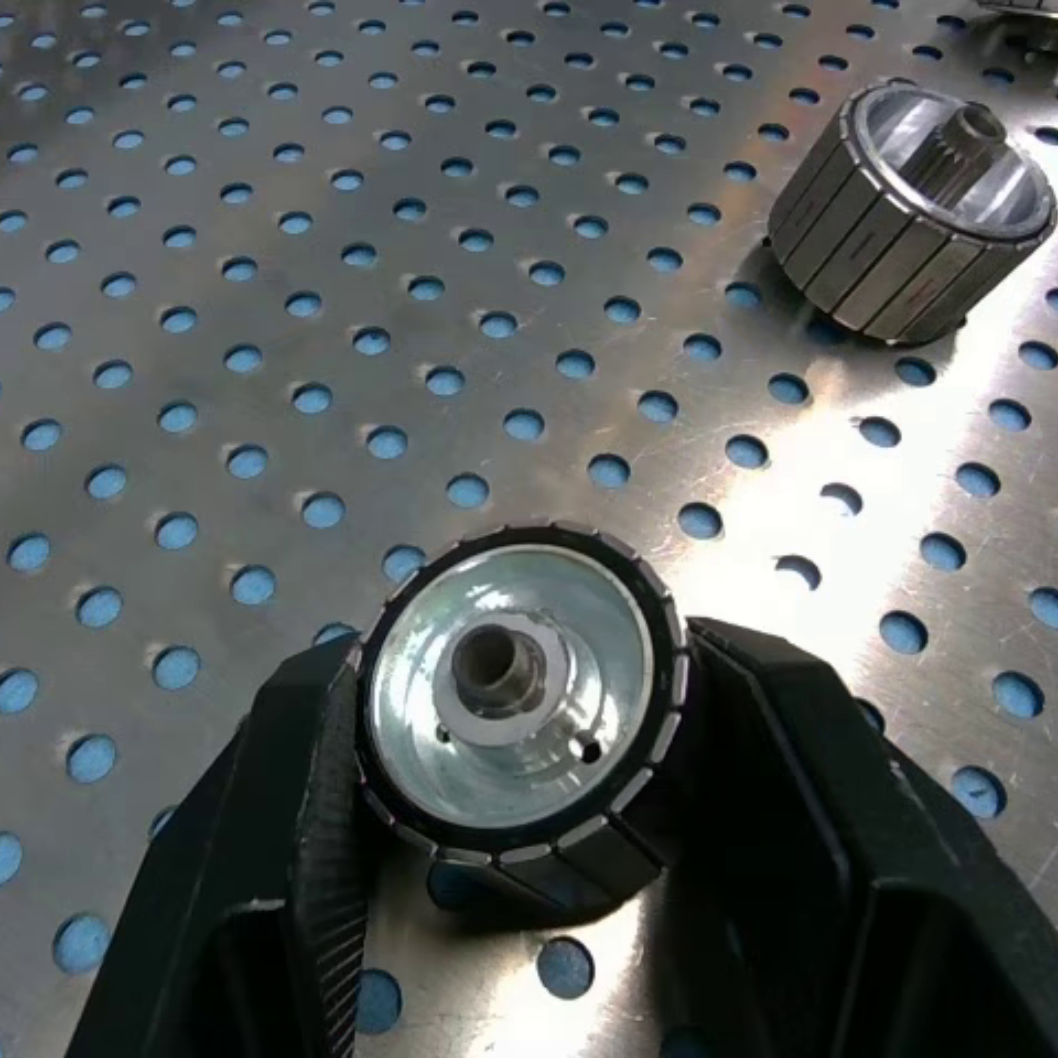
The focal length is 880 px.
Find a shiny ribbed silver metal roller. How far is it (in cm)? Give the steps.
Position in the image: (911, 208)
Edge pixels: (824, 128), (984, 292)
Apparent size = sqrt((984 - 824)^2 + (292 - 128)^2) = 229 px
Physical size: about 3.7 cm
Depth = focal length * physical size / apparent size = 880 * 3.7 / 229 = 14.2 cm
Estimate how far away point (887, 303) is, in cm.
14.1
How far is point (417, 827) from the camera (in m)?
0.090
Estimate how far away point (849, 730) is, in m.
0.074
